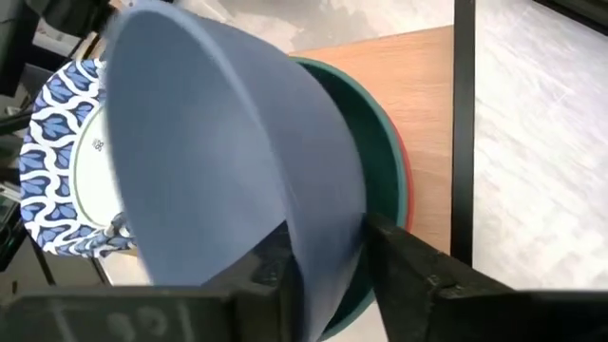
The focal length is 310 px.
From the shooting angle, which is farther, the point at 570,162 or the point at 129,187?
the point at 570,162

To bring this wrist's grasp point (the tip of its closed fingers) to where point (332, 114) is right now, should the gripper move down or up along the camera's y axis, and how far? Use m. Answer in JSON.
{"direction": "up", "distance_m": 0.037}

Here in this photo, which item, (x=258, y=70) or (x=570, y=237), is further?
(x=570, y=237)

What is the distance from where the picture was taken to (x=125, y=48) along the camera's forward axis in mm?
119

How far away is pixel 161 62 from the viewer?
0.426 feet

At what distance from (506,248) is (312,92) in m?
0.315

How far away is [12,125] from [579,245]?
2.659 ft

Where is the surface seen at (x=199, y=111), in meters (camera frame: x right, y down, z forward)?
(-0.053, -0.031, 0.155)

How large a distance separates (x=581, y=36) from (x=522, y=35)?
50mm

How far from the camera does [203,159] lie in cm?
16.6

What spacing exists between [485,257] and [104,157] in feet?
1.343

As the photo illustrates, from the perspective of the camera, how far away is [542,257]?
29.9cm

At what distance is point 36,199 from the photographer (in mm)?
293

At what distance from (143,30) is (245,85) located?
6.9 cm

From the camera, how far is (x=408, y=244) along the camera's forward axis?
0.079 m

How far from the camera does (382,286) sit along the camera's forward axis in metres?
0.087

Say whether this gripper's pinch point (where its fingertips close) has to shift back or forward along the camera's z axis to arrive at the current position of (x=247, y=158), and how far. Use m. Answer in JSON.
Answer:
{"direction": "forward", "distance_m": 0.055}

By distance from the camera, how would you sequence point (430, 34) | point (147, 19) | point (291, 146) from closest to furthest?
point (291, 146)
point (147, 19)
point (430, 34)

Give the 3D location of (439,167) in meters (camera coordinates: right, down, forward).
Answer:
(0.087, -0.003, 0.202)

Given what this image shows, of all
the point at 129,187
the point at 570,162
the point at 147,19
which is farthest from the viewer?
the point at 570,162

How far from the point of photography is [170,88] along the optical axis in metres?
0.143

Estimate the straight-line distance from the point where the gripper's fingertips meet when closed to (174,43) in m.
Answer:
0.094

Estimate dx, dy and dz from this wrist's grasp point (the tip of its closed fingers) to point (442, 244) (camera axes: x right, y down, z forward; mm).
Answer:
(75, 27, 85)

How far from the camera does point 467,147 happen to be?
0.560ft

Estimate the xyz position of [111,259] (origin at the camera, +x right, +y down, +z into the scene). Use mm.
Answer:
(-353, 159, 556)

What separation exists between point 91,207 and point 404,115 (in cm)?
30.3
